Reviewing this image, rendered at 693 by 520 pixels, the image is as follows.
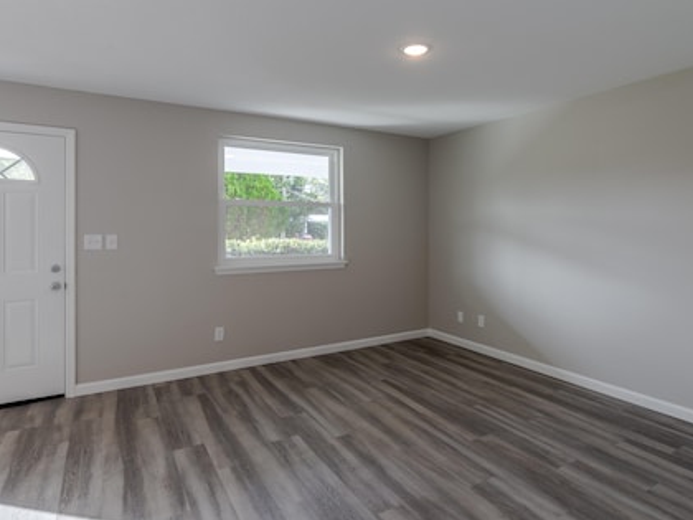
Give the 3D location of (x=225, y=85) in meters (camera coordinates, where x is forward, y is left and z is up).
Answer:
(3.30, 0.90, 1.32)

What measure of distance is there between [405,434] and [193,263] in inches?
92.1

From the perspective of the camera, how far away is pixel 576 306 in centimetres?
363

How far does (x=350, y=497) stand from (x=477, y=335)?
2825 millimetres

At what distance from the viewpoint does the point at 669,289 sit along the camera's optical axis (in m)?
3.02

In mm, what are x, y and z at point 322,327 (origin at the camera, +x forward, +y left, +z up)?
(4639, 237, -695)

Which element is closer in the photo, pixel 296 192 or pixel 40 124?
pixel 40 124

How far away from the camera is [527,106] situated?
3.78 metres

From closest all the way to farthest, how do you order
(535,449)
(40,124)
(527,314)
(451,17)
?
(451,17) → (535,449) → (40,124) → (527,314)

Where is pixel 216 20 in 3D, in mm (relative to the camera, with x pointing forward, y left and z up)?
(2288, 674, 1258)

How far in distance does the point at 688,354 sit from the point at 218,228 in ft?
12.5

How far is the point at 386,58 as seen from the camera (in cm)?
274

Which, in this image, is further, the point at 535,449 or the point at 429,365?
the point at 429,365

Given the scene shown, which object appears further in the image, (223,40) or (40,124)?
(40,124)

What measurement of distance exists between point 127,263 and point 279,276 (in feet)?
4.36

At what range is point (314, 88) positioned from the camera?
131 inches

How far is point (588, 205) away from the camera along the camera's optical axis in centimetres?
352

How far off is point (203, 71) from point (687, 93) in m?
3.32

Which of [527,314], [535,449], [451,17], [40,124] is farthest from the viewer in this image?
[527,314]

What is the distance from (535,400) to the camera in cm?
334

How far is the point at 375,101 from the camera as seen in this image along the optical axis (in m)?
3.66

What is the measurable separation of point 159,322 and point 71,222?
3.43ft

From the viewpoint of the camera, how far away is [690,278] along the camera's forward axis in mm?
2895
